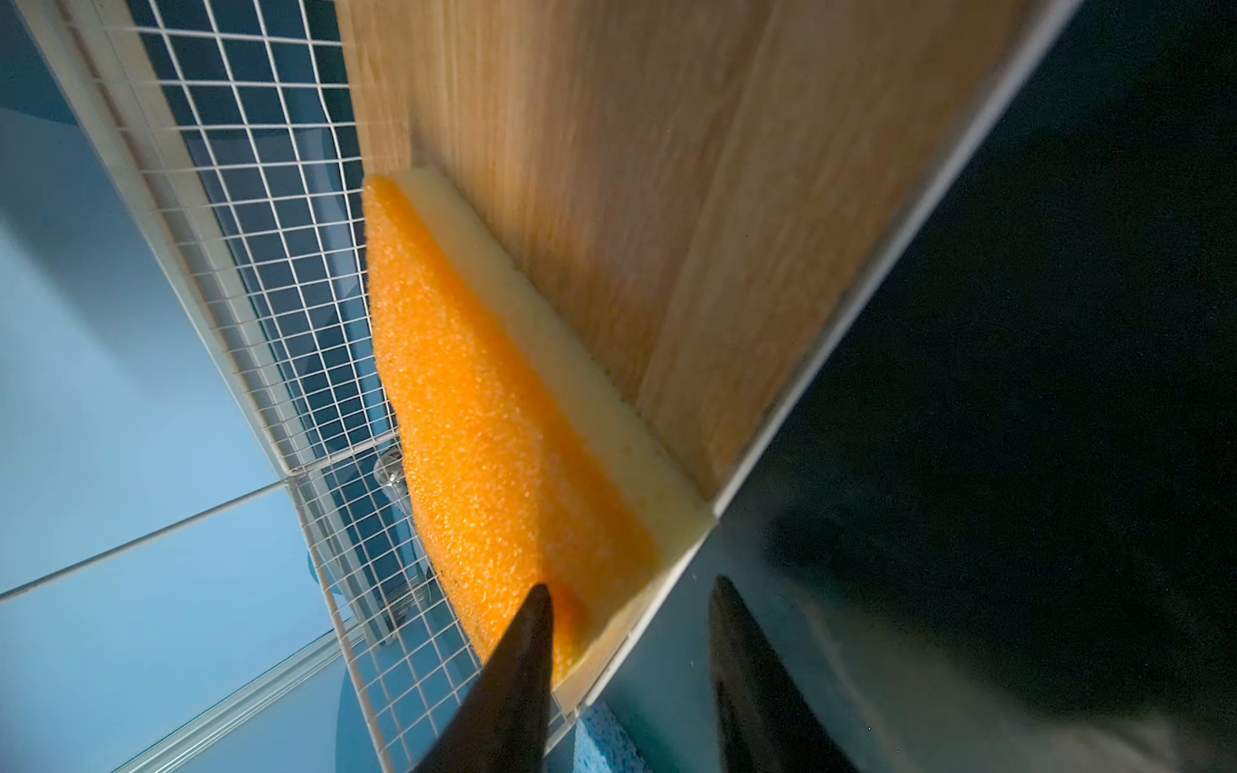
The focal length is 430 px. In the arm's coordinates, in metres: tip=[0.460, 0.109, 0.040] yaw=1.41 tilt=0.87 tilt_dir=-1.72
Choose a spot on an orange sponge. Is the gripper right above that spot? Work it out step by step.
Orange sponge: at (526, 513)
Where the gripper would land: (617, 600)
Error right in the picture ≈ -0.023 m
Error up in the picture ≈ 0.011 m
Picture right, in the arm's axes = (cos(yaw), sin(yaw)) = (cos(1.41), sin(1.41)) = (0.160, 0.987)
Picture up, in the arm's axes = (-sin(yaw), cos(yaw)) = (-0.987, 0.160)
Move = error right · picture right + error up · picture up = -0.023 · (0.160, 0.987) + 0.011 · (-0.987, 0.160) = (-0.015, -0.021) m
New position = tip + move = (0.460, 0.109) + (-0.015, -0.021) = (0.445, 0.088) m
Length of the move = √((-0.015)² + (-0.021)²) = 0.026 m
Lined up (within 0.02 m)? 0.026 ≥ 0.02, so no
